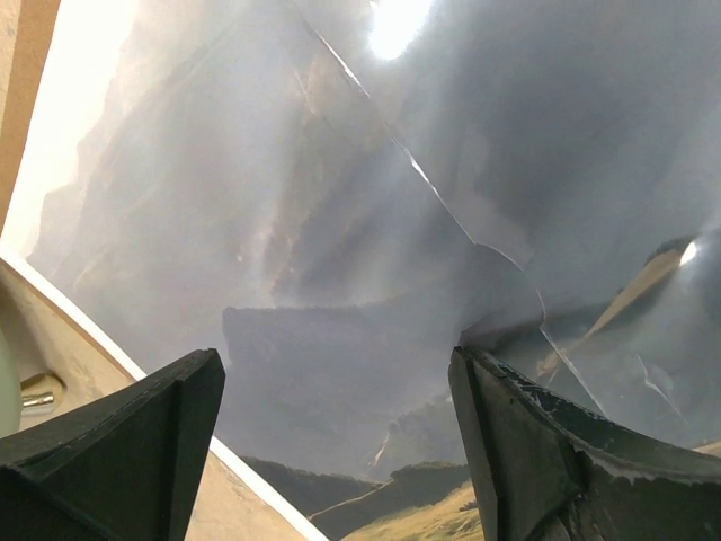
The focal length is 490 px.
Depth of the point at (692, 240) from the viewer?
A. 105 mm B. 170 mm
A
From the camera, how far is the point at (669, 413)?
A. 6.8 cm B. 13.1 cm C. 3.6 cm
B
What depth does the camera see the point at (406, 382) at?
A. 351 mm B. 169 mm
B
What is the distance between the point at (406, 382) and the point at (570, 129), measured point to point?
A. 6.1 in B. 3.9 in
B
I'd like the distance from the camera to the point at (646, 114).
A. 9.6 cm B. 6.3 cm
A
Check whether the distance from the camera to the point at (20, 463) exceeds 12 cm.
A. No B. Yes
A
